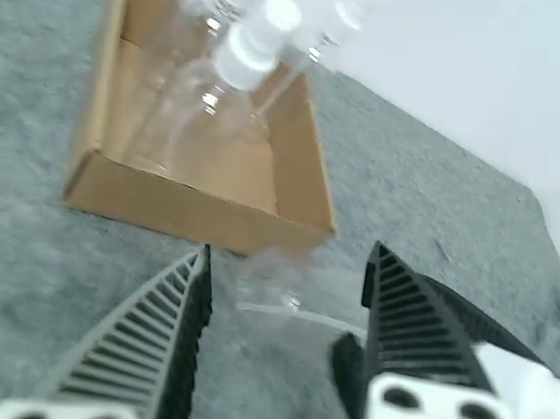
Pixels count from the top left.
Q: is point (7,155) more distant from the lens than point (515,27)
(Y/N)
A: N
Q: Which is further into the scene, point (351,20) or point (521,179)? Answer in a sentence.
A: Seen from the camera, of point (351,20) and point (521,179) the further one is point (521,179).
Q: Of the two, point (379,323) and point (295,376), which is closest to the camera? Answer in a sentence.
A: When point (379,323) and point (295,376) are compared by distance to the camera, the closer is point (379,323).
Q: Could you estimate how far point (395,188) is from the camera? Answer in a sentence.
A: The camera depth at point (395,188) is 52.2 centimetres.
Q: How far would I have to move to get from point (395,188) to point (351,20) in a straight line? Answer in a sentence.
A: The distance separating point (395,188) and point (351,20) is roughly 22.9 centimetres.
